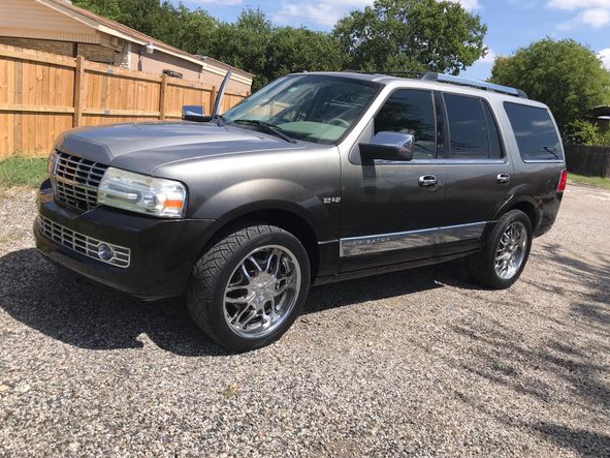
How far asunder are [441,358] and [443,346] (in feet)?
0.72

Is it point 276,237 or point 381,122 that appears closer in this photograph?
point 276,237

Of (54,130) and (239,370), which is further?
(54,130)

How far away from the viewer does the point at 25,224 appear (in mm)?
5953

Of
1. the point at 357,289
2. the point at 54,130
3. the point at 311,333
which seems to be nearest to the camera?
the point at 311,333

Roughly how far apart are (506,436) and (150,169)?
2536mm

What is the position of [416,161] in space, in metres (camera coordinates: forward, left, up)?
(4.51, -0.88, 0.53)

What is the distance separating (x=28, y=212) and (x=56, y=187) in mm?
3101

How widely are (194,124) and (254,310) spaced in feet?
5.23

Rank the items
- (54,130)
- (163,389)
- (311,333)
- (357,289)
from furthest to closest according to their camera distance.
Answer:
(54,130) → (357,289) → (311,333) → (163,389)

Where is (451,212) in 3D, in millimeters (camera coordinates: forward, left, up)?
(4910, -1262, 142)

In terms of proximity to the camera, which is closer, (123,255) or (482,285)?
(123,255)

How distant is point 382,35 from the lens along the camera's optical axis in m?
62.8

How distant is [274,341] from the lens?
3.91 meters

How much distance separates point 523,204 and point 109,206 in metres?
4.30

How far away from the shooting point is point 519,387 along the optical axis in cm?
386

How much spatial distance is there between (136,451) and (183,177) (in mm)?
1455

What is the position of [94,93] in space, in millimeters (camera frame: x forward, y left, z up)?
(11415, 4209, 2703)

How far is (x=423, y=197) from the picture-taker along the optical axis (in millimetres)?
4575

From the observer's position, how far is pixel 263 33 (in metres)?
57.1

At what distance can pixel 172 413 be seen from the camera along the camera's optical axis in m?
2.98

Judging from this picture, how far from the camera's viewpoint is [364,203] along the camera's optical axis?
414 centimetres

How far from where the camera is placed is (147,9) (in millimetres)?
44550
